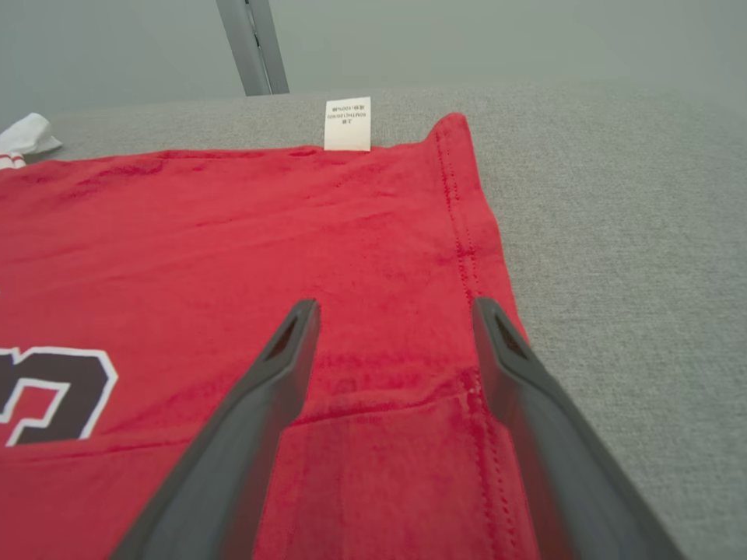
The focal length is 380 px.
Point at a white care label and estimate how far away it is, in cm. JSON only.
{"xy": [348, 123], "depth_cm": 21.9}
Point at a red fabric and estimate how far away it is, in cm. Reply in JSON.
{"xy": [233, 226], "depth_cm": 18.4}
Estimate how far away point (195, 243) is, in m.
0.18
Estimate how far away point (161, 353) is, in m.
0.14
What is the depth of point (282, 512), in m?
0.11
